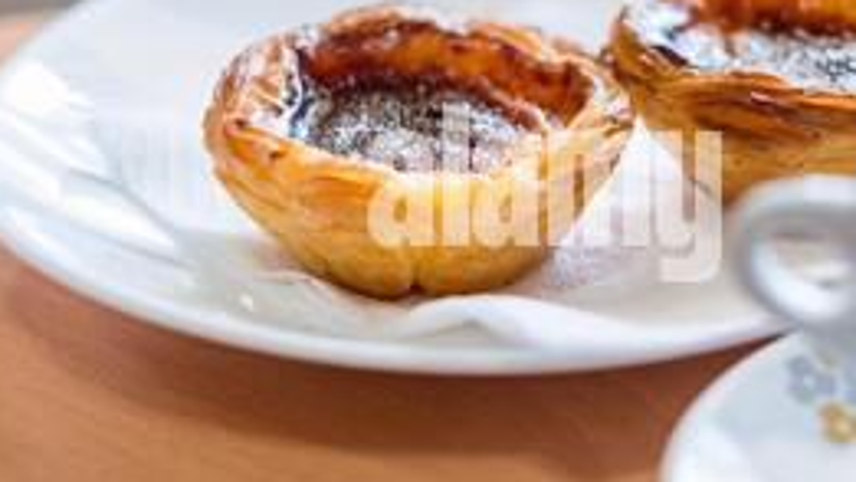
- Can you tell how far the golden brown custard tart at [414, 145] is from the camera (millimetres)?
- Approximately 662 millimetres.
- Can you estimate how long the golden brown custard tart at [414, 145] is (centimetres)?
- 7.2 centimetres, roughly.
